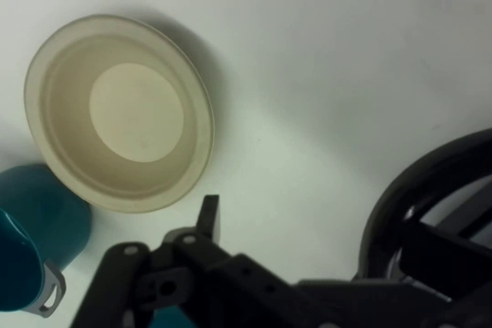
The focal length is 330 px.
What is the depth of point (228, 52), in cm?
26.5
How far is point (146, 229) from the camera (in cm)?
33.5
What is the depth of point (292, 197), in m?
0.30
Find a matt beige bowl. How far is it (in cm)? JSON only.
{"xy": [118, 105], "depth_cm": 29.3}
